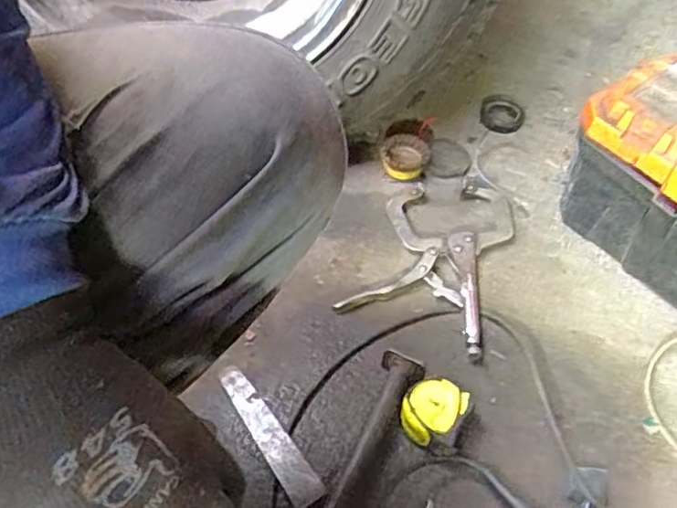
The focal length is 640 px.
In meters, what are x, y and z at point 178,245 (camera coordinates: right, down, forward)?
(-0.081, -0.004, 0.324)

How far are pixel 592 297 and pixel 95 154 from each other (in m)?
0.661

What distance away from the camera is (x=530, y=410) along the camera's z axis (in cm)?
68.7

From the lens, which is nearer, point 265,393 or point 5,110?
point 5,110

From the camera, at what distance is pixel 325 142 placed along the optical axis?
1.112ft

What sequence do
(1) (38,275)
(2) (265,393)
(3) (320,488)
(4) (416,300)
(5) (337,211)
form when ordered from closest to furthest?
(1) (38,275)
(3) (320,488)
(2) (265,393)
(4) (416,300)
(5) (337,211)

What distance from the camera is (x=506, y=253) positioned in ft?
2.735

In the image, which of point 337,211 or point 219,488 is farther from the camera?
point 337,211

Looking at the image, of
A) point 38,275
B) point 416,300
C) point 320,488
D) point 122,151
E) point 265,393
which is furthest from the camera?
point 416,300

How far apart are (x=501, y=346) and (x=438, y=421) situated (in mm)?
147

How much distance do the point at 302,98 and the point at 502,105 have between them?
766mm

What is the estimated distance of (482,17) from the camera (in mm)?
773

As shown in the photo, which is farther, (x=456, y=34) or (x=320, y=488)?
(x=456, y=34)

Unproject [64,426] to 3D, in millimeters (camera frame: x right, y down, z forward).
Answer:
(-100, 63, 235)

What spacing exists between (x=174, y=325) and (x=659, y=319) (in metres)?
0.638

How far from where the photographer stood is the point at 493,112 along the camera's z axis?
3.340ft

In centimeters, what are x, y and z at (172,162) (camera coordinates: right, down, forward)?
(-8.1, -4.5, 31.4)

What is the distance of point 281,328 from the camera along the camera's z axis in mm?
753

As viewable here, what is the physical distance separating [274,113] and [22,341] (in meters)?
0.154

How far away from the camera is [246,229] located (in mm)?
335

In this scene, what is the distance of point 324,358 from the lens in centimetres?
72.3

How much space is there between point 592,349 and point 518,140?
377mm

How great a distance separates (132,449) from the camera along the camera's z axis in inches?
9.38
